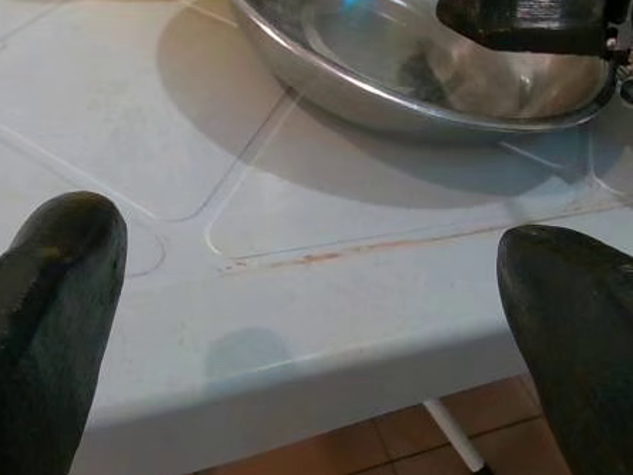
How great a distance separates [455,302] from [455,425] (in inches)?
31.29

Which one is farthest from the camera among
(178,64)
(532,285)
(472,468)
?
(472,468)

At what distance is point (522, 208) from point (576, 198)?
23 millimetres

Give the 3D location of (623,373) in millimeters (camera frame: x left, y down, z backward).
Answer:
(-36, 16, -72)

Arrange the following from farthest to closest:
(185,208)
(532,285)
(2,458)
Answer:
(185,208), (532,285), (2,458)

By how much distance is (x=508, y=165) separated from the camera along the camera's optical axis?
0.685ft

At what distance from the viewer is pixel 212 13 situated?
0.768 ft

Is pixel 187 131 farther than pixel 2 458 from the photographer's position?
Yes

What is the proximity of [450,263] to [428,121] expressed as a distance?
0.04 meters

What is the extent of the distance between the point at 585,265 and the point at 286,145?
0.404ft

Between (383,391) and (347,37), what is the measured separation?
0.16 metres

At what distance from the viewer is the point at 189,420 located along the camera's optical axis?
0.14m

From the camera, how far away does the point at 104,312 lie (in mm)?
88

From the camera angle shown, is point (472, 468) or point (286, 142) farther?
point (472, 468)

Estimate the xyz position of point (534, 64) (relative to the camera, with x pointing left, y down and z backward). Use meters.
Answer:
(-0.093, -0.074, -0.250)

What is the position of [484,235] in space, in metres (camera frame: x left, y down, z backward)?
(-0.052, -0.001, -0.186)

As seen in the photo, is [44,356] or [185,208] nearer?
[44,356]

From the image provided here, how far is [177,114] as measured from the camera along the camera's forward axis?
192 millimetres

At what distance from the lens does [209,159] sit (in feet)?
0.59

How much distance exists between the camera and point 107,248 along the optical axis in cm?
8.7

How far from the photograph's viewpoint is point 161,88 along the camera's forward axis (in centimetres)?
19.9

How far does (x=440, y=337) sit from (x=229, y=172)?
7.9 cm

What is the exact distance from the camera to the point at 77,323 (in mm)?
75
